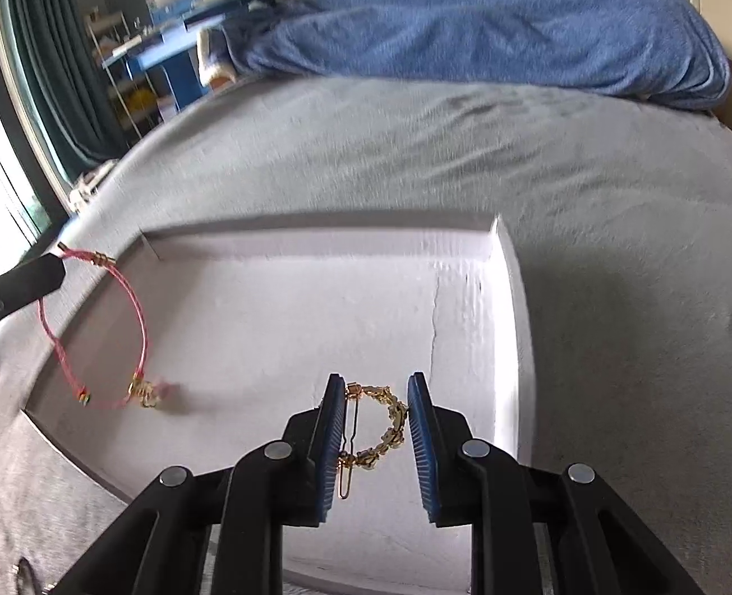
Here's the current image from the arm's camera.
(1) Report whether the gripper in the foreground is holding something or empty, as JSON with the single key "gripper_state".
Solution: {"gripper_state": "holding something"}
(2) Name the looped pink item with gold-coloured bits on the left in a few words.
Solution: a pink cord bracelet
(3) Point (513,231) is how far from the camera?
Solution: 23.5 cm
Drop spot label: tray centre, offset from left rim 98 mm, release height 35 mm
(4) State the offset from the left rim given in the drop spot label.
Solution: The label gives an offset from the left rim of 98 mm.
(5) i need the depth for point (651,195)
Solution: 24.7 cm
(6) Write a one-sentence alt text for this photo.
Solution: A black gripper holds a gold-coloured hair clip above a shallow white tray on a grey cloth surface, with a pink cord bracelet hanging at the left.
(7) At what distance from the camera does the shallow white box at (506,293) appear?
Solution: 15.6 cm
